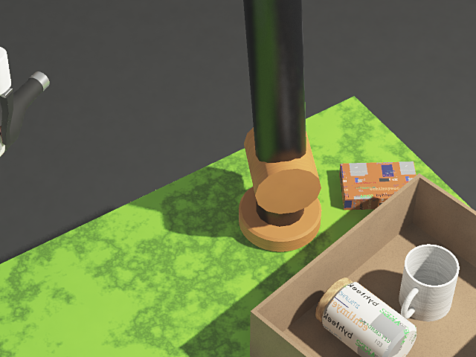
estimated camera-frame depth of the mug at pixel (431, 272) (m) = 1.93
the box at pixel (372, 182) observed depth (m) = 2.06
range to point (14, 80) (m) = 3.37
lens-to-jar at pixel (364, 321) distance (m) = 1.79
